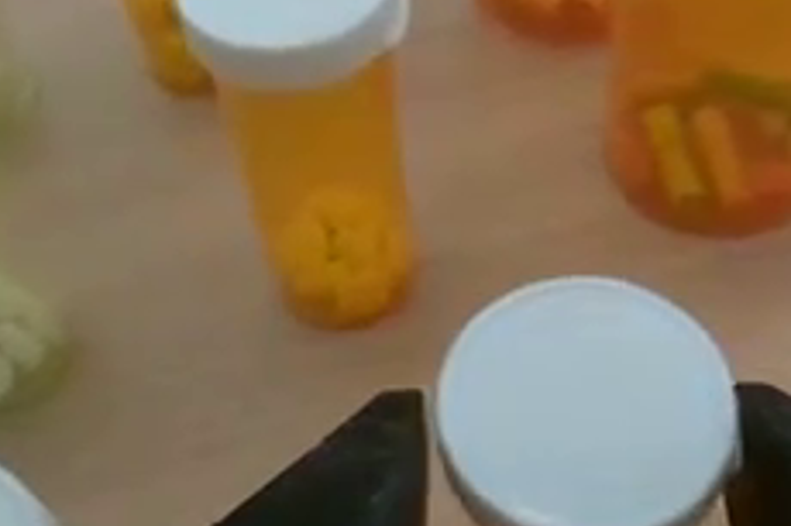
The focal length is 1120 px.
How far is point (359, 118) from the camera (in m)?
0.143
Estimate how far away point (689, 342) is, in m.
0.104
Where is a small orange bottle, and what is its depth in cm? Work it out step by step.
Location: (586, 472)
Edges: (467, 518), (738, 453)
Size in the image = sqrt((738 - 467)^2 + (518 - 453)^2) = 279 px
Physical size: about 2.4 cm
Depth = focal length * physical size / size in the image = 1120 * 2.4 / 279 = 9.6 cm
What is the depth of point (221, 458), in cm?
16.6
